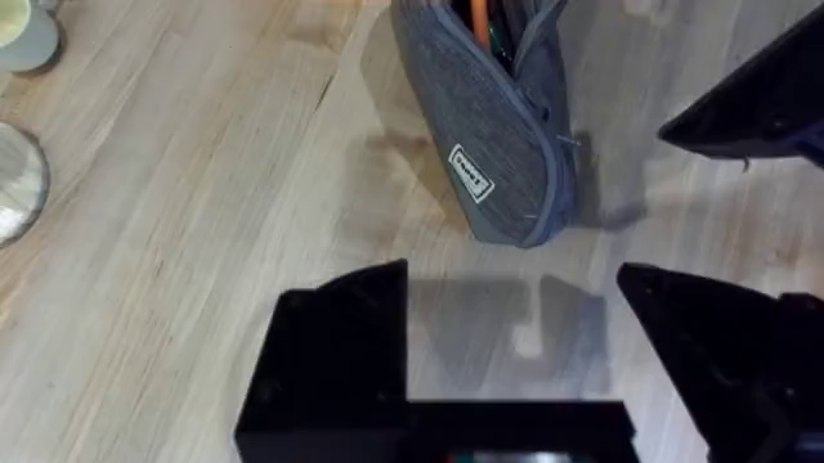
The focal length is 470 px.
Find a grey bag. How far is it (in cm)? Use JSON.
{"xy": [496, 113], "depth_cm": 27.2}
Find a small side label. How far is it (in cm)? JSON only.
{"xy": [479, 185], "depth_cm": 30.2}
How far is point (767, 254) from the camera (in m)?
0.336
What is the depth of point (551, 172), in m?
0.264
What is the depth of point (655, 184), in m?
0.345
